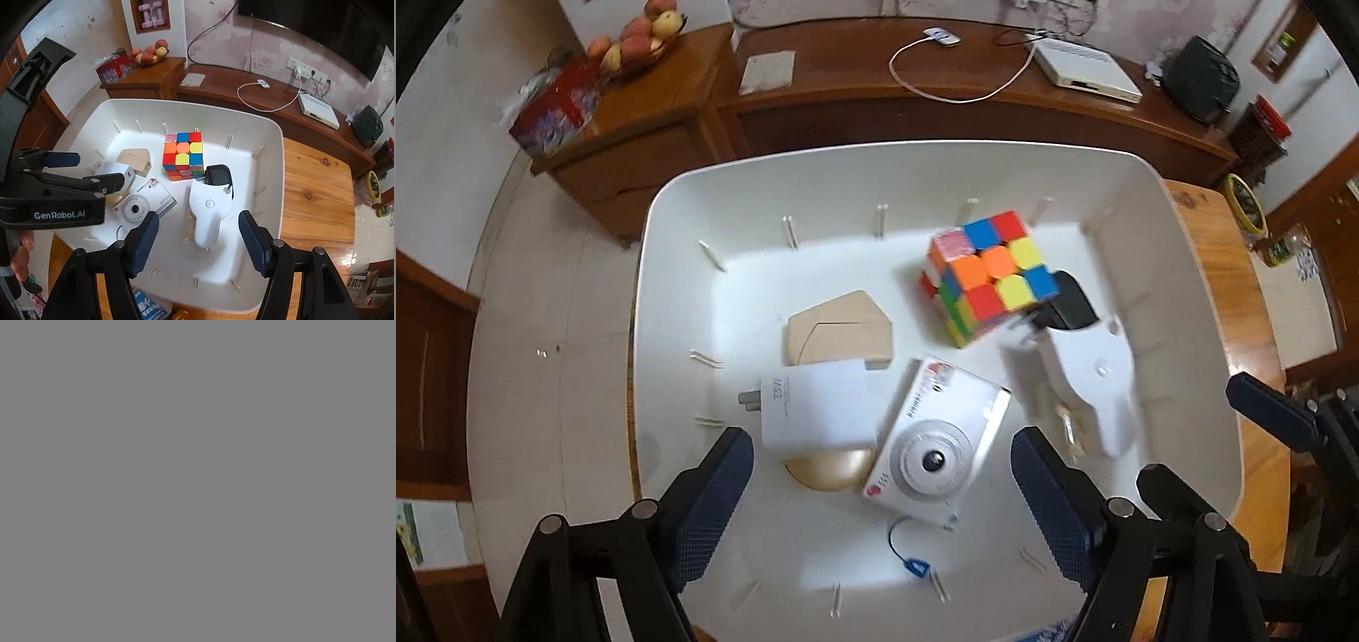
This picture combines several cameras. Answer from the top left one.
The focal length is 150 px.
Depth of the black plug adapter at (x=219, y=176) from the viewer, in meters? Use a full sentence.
The range from the camera to the black plug adapter at (x=219, y=176) is 0.216m.
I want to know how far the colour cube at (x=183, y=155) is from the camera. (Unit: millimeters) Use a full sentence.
The distance between the lens and the colour cube at (x=183, y=155) is 197mm.
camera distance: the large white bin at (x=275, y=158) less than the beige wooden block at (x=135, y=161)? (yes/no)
Yes.
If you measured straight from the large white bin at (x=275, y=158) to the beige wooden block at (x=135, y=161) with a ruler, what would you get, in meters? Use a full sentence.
The large white bin at (x=275, y=158) and the beige wooden block at (x=135, y=161) are 0.207m apart.
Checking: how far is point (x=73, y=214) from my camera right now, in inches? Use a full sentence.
The depth of point (x=73, y=214) is 2.5in.
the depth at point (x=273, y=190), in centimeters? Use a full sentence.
Point (x=273, y=190) lies at roughly 16.7cm from the camera.
